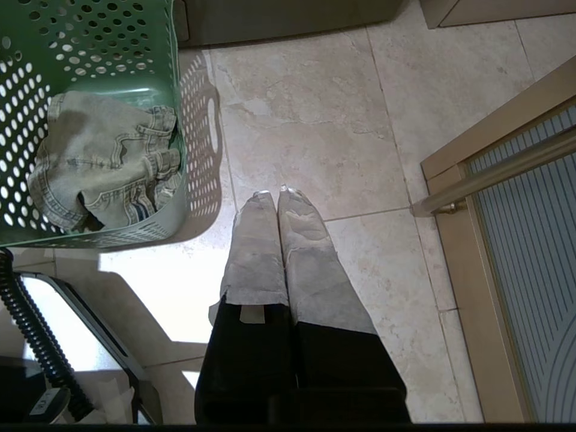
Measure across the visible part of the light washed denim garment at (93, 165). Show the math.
Actual size ≈ 23.0 cm
Edge pixels: (37, 155), (180, 181)
Apparent size = sqrt((180 - 37)^2 + (181 - 155)^2) = 145 px
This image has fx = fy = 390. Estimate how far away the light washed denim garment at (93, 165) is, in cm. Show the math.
Depth = focal length * actual size / apparent size = 390 * 23.0 / 145 = 61.9 cm
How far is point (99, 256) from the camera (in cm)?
68.8
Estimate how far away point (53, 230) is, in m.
0.598
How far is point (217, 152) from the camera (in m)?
0.735
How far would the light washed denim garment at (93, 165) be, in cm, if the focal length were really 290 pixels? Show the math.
Depth = focal length * actual size / apparent size = 290 * 23.0 / 145 = 46.0 cm
